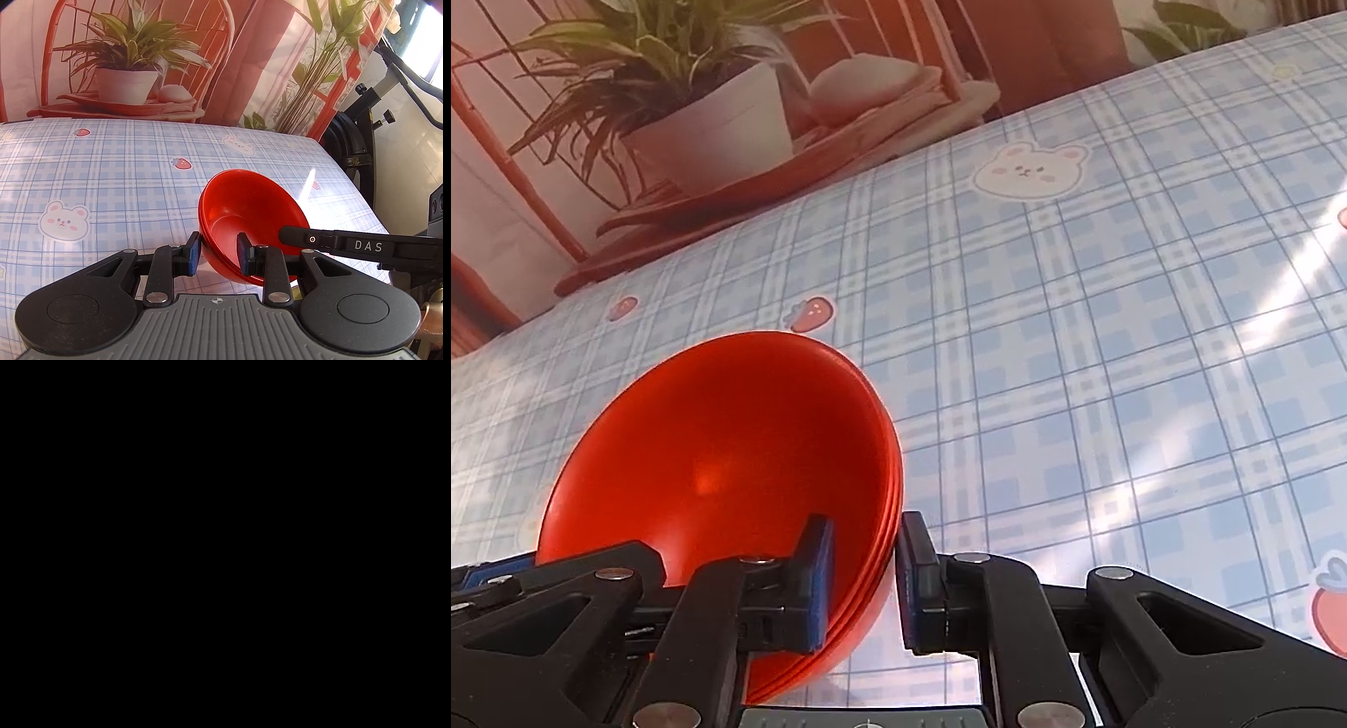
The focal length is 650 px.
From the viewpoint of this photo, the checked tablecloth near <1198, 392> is 0.214 m away.
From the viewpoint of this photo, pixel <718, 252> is 0.428 m away.
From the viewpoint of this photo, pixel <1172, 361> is 0.226 m away.
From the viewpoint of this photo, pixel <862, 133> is 0.504 m away.
